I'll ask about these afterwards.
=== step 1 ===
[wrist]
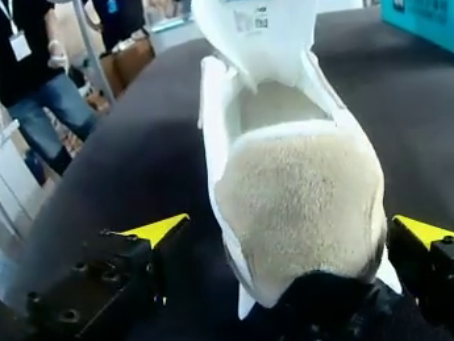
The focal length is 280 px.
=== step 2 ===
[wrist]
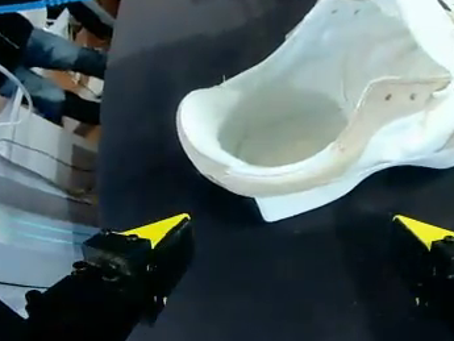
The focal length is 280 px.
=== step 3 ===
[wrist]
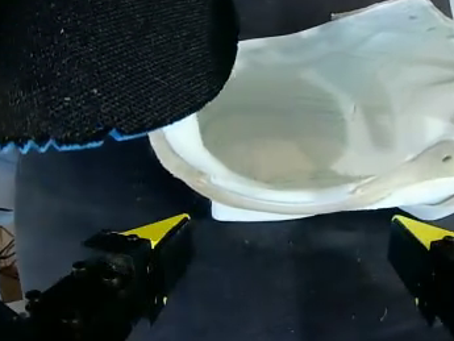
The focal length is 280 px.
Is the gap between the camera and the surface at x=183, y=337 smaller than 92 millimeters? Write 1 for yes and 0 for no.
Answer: 0
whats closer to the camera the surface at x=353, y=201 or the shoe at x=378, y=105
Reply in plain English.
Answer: The surface at x=353, y=201 is the nearer one.
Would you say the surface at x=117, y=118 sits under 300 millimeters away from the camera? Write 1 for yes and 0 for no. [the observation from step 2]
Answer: 0
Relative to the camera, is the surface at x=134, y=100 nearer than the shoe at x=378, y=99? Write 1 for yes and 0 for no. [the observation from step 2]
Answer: 0
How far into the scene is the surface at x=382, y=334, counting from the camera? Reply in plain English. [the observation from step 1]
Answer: Maybe 117 millimeters.
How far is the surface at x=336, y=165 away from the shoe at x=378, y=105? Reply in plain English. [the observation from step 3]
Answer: Somewhere around 49 millimeters.
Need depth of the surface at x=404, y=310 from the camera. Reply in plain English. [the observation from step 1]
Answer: 121 millimeters.
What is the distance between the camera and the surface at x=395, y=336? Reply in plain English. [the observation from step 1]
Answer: I'd say 113 millimeters.
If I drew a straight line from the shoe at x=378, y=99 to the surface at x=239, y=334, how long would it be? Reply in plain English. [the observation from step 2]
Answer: Just about 231 millimeters.
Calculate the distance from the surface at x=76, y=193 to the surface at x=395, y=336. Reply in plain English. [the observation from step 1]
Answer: That's roughly 348 millimeters.
